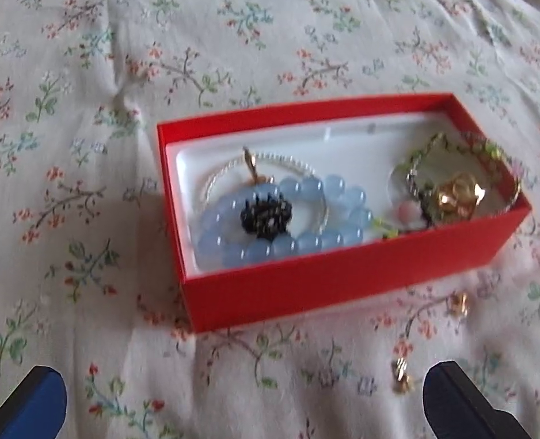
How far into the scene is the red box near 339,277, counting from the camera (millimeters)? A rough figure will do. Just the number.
189
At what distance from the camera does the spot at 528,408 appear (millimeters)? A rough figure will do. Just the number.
175
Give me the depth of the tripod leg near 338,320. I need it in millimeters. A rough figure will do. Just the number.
tripod leg not found
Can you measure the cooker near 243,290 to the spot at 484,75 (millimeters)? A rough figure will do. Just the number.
not in frame
